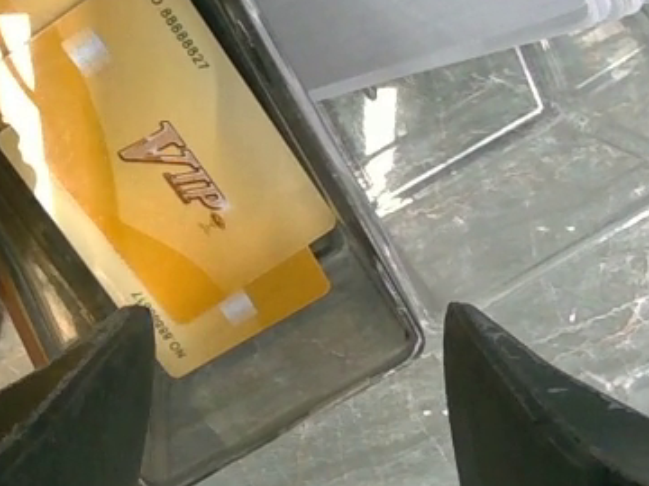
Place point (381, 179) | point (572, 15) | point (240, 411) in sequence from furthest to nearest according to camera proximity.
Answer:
point (381, 179), point (240, 411), point (572, 15)

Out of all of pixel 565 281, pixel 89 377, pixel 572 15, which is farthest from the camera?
pixel 565 281

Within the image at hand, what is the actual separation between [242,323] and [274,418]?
0.040m

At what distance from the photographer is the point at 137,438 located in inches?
5.20

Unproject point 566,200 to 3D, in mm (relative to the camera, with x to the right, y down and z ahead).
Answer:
(80, -14, 259)

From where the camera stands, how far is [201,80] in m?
0.194

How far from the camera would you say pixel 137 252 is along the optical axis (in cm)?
20.8

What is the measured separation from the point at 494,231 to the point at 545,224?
0.70 inches

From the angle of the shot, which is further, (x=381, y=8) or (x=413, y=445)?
(x=413, y=445)

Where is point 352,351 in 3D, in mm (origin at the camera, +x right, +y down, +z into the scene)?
(7, 27, 198)

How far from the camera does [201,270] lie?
0.695 feet

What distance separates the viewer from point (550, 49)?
0.237 meters

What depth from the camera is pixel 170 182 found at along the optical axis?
20.2 cm

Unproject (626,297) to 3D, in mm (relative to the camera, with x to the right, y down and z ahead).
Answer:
(107, 19, 278)

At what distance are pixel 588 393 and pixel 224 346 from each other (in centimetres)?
14.2

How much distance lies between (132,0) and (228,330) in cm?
9.4

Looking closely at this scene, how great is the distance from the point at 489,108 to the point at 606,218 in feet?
0.197

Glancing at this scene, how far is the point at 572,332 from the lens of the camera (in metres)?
0.279

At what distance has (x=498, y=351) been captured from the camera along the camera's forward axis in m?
0.115

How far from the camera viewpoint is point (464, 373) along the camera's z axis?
0.424 feet

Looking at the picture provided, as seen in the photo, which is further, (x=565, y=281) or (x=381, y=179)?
(x=565, y=281)

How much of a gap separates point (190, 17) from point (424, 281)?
11.9 centimetres

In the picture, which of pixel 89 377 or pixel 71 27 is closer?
pixel 89 377
